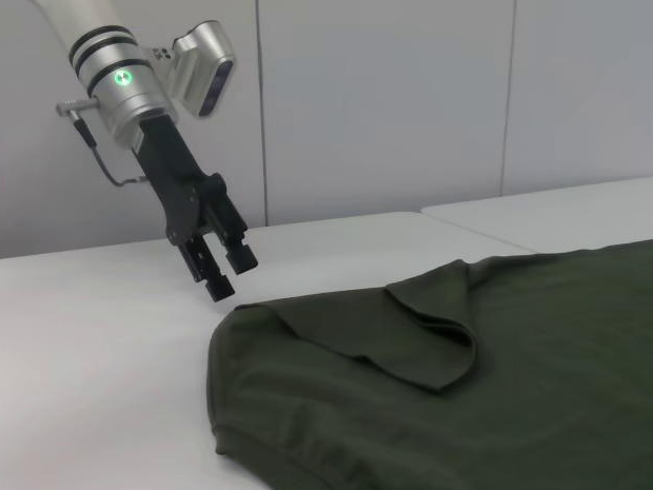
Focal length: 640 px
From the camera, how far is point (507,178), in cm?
103.8 cm
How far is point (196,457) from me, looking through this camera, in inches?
13.8 in
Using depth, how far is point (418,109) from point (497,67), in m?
0.141 m
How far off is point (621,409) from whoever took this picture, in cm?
38.1 cm
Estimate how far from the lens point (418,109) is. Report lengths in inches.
37.5 in
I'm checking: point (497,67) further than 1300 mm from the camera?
no
